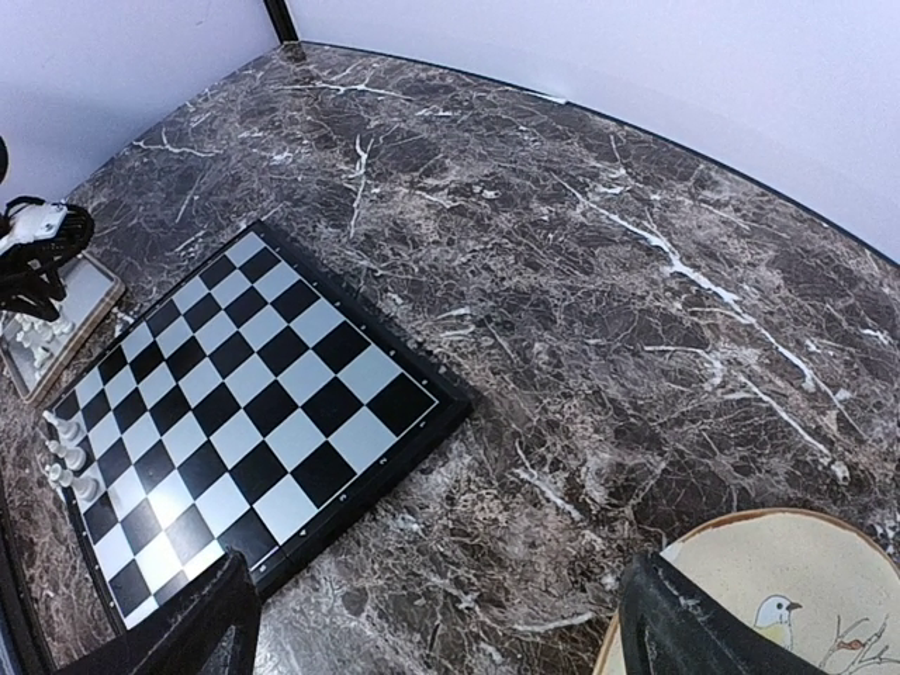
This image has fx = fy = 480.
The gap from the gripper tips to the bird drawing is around twenty-two centimetres.
